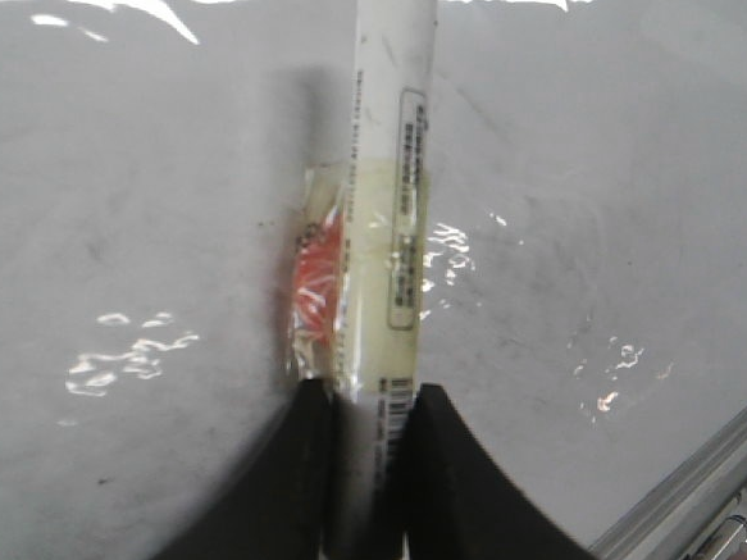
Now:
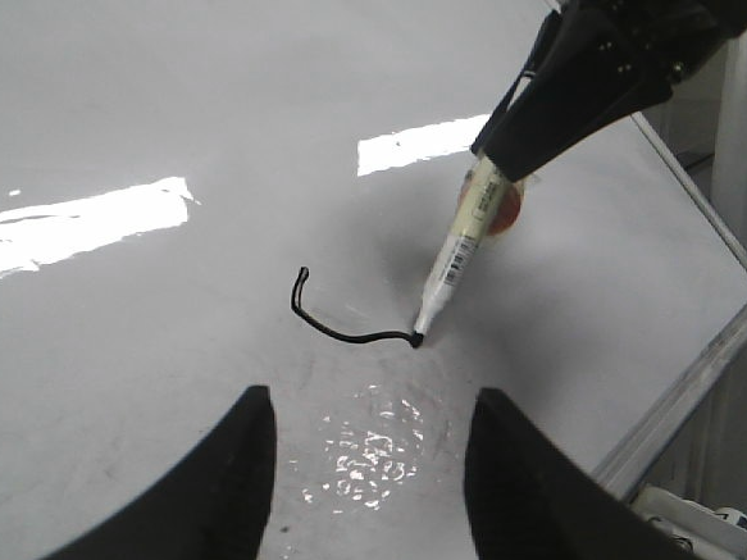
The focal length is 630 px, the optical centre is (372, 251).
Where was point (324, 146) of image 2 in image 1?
out of view
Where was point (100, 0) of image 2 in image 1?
out of view
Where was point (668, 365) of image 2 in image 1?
out of view
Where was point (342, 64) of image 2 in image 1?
out of view
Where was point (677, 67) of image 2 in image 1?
moved
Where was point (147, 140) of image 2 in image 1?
out of view
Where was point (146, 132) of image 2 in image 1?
out of view
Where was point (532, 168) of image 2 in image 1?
moved
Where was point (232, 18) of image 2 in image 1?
out of view
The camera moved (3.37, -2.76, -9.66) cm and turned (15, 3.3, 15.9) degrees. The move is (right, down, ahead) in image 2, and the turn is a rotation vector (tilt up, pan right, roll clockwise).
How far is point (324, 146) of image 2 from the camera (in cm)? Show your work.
In image 1: out of view, so can't triangulate
Depth by eye ≈ 33.6 cm
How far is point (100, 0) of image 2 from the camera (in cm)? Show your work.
In image 1: out of view, so can't triangulate
Depth by eye ≈ 29.5 cm
